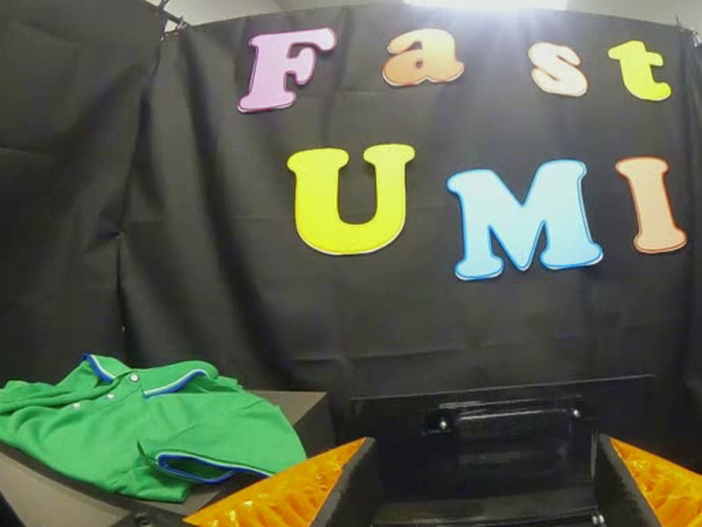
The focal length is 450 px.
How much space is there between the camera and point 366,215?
43.68 inches

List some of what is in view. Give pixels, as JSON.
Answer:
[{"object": "grey-brown table", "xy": [49, 503]}]

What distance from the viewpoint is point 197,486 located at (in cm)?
27.2

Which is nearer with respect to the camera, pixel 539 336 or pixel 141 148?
pixel 539 336

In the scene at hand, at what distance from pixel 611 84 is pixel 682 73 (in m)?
0.30

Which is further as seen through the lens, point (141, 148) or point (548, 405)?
point (141, 148)

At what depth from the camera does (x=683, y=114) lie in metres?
0.98

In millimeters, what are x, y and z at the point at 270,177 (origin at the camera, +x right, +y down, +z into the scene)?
(-224, -254, 1164)

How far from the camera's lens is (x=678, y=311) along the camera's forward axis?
89.9 centimetres

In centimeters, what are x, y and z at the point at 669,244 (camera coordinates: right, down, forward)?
(79.3, -6.1, 92.3)

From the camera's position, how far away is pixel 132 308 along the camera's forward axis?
1.09 metres

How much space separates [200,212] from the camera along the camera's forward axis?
3.772ft

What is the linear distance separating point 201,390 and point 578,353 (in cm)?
83.7

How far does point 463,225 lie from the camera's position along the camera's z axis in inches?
40.90

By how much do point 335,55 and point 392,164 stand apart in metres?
0.46

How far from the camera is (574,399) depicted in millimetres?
425

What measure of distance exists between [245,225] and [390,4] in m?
0.90
